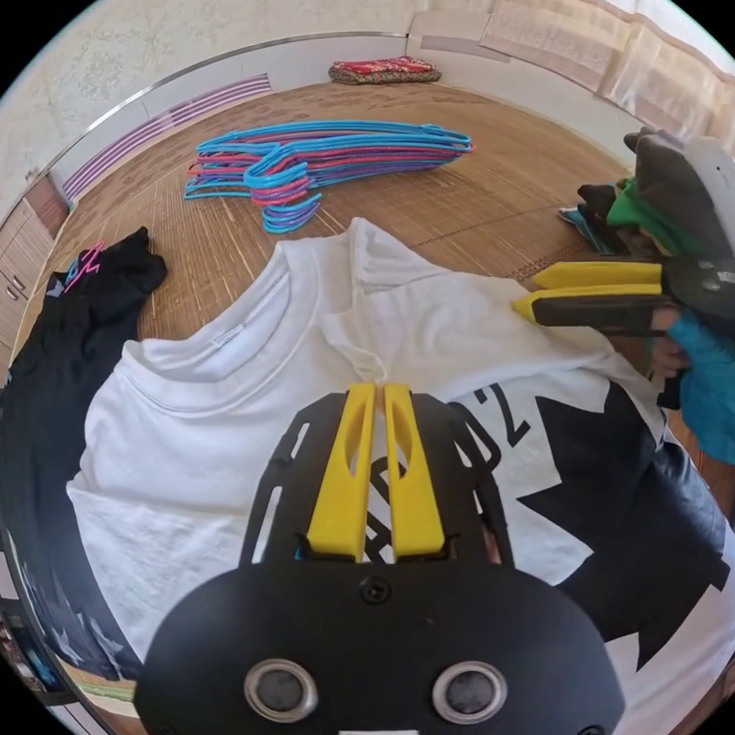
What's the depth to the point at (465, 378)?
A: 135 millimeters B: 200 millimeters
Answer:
B
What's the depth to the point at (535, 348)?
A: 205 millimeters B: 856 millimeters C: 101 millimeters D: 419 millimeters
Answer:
A
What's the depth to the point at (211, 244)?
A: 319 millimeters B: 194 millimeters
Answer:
A
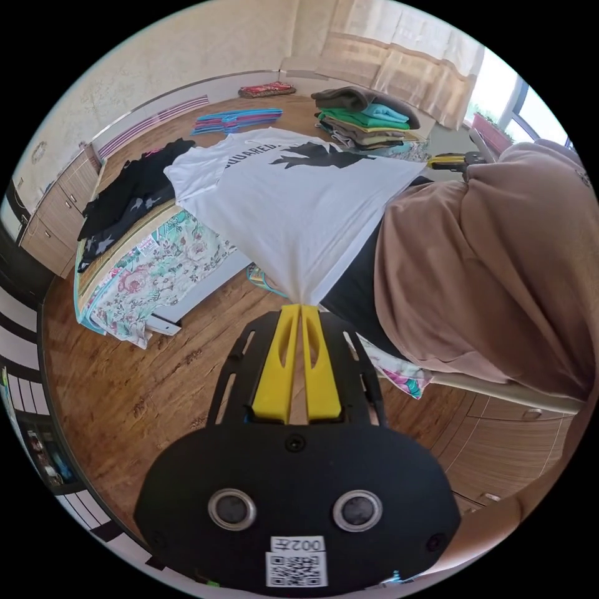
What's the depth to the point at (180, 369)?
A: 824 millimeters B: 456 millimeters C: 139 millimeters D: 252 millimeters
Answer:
A
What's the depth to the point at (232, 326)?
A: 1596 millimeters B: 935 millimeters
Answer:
B
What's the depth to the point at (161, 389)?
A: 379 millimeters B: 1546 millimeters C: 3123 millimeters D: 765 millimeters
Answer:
D
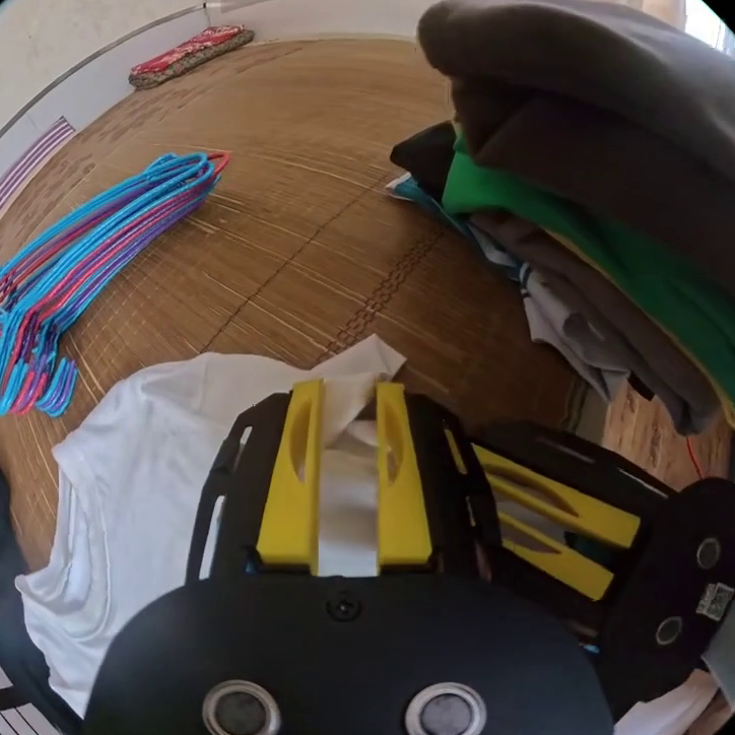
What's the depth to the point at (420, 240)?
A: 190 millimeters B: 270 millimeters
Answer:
B
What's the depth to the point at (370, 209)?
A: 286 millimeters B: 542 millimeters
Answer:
A
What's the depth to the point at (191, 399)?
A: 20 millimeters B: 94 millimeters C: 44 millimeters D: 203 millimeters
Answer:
D
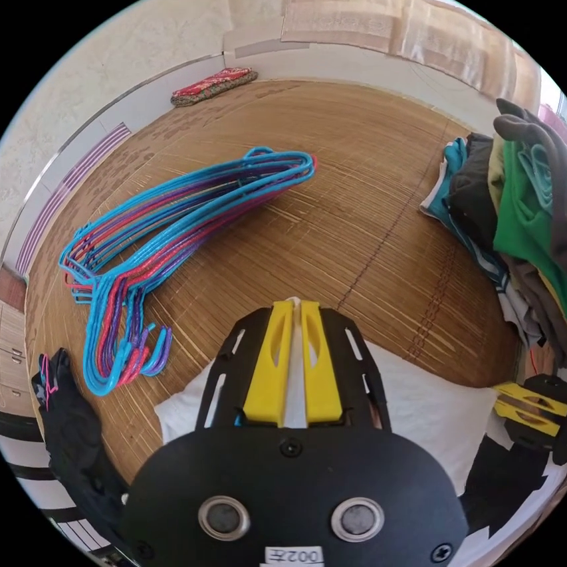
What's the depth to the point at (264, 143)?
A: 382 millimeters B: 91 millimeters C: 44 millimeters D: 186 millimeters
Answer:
A
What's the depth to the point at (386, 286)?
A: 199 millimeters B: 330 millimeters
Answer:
A
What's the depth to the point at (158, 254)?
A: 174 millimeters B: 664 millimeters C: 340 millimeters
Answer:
A
